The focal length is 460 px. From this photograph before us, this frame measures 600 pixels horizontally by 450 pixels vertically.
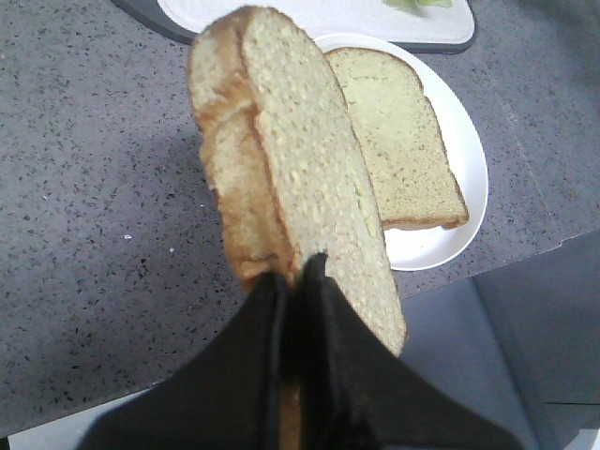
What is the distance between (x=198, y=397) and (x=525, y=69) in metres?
0.498

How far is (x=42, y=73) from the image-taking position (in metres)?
0.265

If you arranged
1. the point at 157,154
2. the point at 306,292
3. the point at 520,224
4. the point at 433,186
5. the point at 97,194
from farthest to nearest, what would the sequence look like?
the point at 520,224, the point at 433,186, the point at 157,154, the point at 97,194, the point at 306,292

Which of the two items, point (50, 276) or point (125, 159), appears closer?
point (50, 276)

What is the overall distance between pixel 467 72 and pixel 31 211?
371 mm

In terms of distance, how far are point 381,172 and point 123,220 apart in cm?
16.1

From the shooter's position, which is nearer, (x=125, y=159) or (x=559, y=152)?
(x=125, y=159)

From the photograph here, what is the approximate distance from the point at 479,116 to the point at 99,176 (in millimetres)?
319

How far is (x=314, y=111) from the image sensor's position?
15.0cm

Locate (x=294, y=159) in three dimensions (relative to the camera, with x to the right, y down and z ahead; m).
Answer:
(-0.002, -0.013, 0.130)

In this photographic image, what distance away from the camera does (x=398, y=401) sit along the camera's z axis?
66mm

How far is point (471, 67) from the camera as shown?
0.433m

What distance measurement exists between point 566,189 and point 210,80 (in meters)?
0.408

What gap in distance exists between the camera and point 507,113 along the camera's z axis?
43.1 cm

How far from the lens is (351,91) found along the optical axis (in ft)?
1.042

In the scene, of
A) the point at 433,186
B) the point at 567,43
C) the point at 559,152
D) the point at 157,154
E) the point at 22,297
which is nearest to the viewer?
the point at 22,297

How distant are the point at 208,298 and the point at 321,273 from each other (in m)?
0.157

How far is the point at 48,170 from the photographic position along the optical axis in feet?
0.813

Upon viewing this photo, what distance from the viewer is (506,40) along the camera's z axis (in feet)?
1.552

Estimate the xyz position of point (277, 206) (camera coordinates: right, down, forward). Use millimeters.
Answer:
(-6, 1, 116)

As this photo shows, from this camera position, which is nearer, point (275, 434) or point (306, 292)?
point (275, 434)

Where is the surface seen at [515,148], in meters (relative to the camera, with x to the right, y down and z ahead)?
(0.194, -0.050, 0.418)

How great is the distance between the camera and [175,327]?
247 mm
